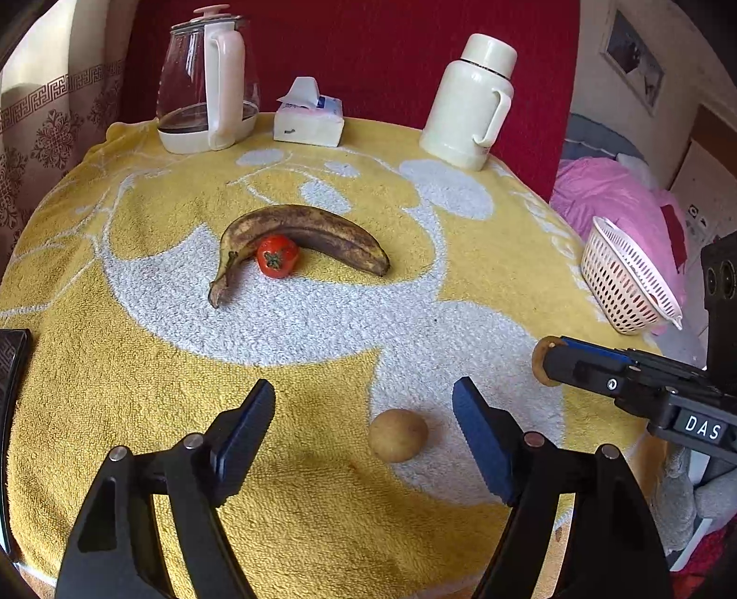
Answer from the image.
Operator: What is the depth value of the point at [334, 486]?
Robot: 10.9 cm
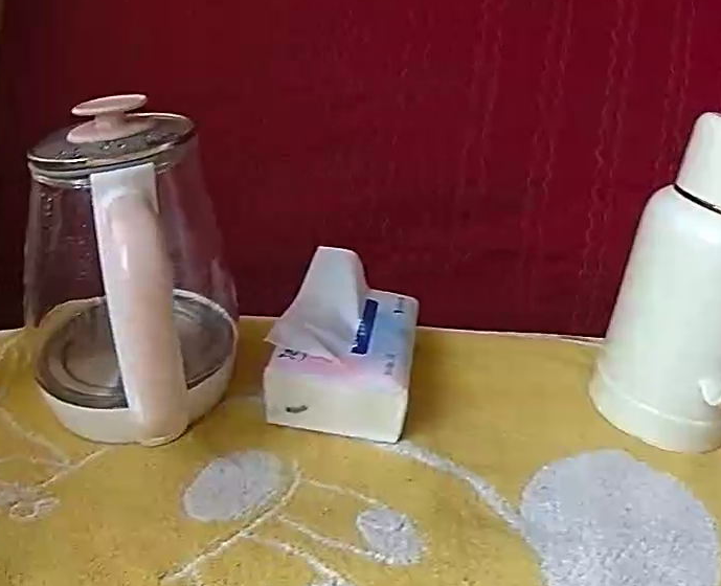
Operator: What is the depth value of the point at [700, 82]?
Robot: 88.3 cm
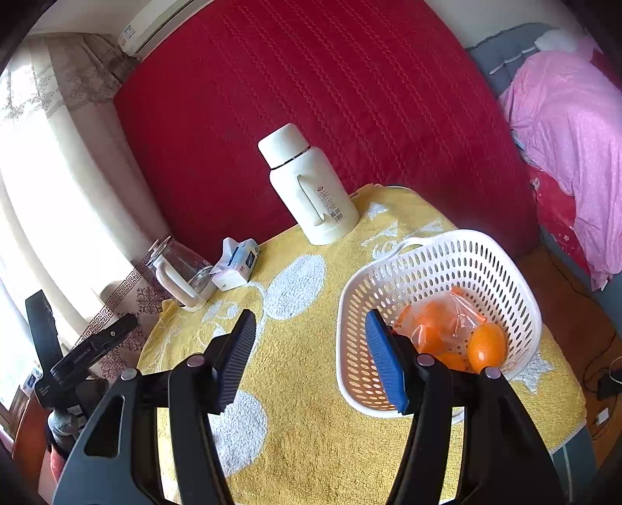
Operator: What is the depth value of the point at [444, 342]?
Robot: 17.0 cm
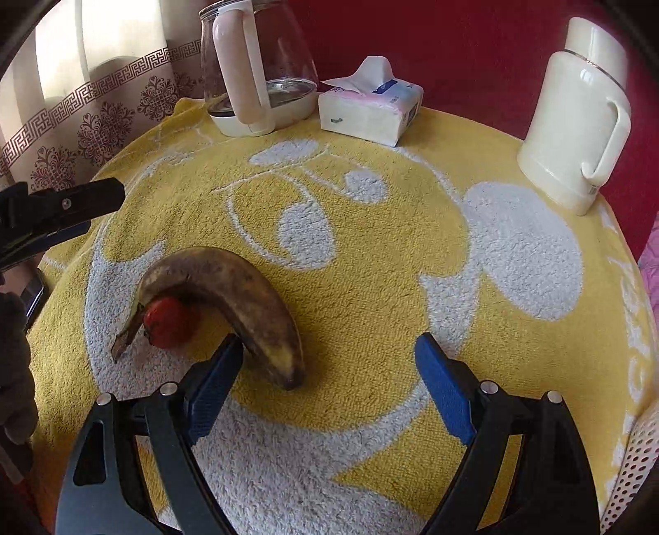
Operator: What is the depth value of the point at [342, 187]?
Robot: 18.2 cm
